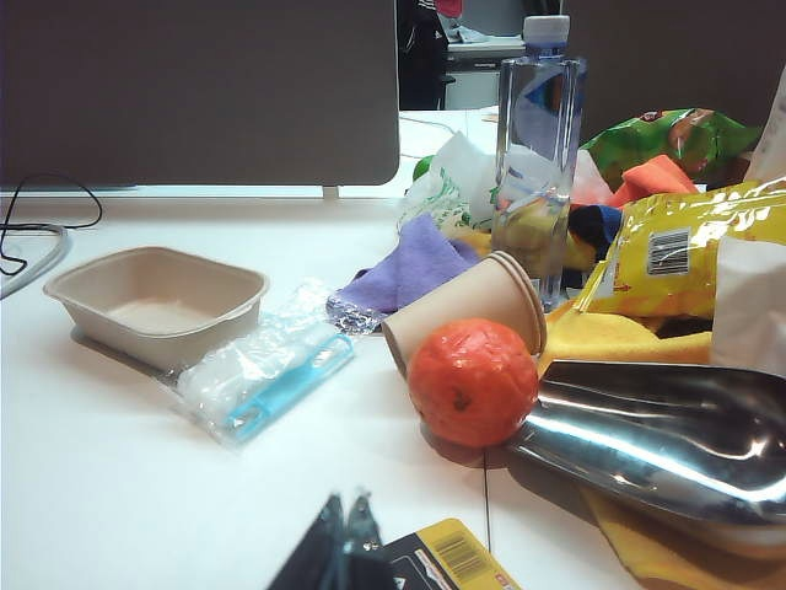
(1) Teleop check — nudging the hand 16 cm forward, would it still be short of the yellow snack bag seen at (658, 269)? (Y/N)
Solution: Y
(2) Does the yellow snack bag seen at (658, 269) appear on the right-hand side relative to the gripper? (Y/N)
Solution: Y
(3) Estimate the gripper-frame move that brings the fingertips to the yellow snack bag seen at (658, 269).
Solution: 18.3 cm right; 9.2 cm down; 28.5 cm forward
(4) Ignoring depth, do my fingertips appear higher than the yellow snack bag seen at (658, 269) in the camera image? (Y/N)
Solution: N
